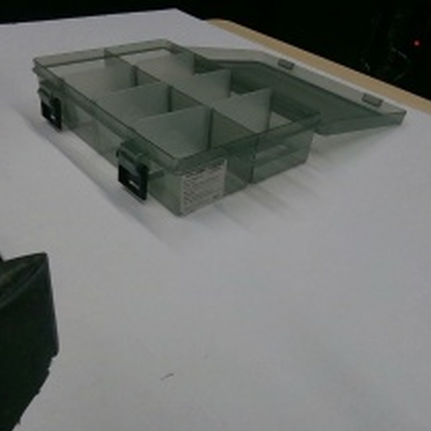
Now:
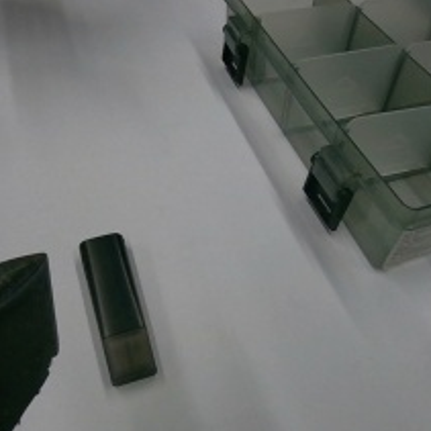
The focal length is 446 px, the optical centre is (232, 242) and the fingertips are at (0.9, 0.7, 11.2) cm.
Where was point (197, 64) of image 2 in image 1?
[22, 122]
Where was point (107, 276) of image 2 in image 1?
out of view
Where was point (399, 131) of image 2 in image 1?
[173, 128]
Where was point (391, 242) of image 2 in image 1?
[177, 190]
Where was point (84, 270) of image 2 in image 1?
out of view
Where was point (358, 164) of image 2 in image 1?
[146, 147]
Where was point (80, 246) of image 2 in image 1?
out of view
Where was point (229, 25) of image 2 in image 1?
[42, 87]
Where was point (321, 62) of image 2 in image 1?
[112, 96]
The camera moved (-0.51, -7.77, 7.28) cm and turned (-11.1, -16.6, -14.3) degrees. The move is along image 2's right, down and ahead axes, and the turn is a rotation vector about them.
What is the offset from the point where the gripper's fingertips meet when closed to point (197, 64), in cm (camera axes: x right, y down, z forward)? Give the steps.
Match in image 1: (22, 122)
Lens distortion: small
Corrected for the turn = (22, 122) rotated by (11.1, 16.6, 14.3) degrees = (199, 4)
Parallax in y = 4 - 64 = -60 px
Pixels from centre = 4 - 242 = -238 px
Depth = (focal length * move down - pixels from centre * move ahead) / parallax = (446 * (-7.77) - (-238) * 7.28) / (-60) = (-3465.42 - (-1732.64)) / (-60) = -1732.78 / (-60) = 28.9 cm
Right of the camera = (x - centre x) * depth / focal length = (197 - 232) * 28.9 / 446 = -2.3 cm
Down from the camera = (y - centre y) * depth / focal length = (64 - 242) * 28.9 / 446 = -11.5 cm
Offset = (right, down, depth) - fingertips = (-2.3, -11.5, 28.9) - (0.9, 0.7, 11.2) = (-3.2, -12.2, 17.7) cm
If I closed now, would that point be between the fingertips? no
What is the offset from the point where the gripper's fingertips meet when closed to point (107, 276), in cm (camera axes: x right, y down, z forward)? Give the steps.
Match in image 1: out of view, so can't triangulate
Depth by eye ~ 17.3 cm
Right of the camera = (x - centre x) * depth / focal length = (107 - 232) * 17.3 / 446 = -4.8 cm
Down from the camera = (y - centre y) * depth / focal length = (276 - 242) * 17.3 / 446 = 1.3 cm
Offset = (right, down, depth) - fingertips = (-4.8, 1.3, 17.3) - (0.9, 0.7, 11.2) = (-5.7, 0.6, 6.1) cm
If I closed now, would that point be between the fingertips? no
